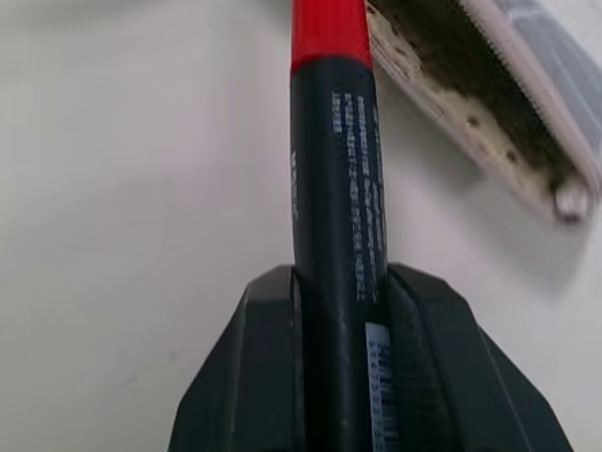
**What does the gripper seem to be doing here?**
It seems to be picking up or moving a marker near an open pouch.

**From where this photo was taken, how far away is the red marker @ (333, 164) in meters?**
0.093m

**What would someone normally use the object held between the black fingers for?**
Writing or marking

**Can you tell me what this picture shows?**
A black gripper holds a dark pen-like marker with a red end above a white surface, with an open zippered pouch lying nearby.

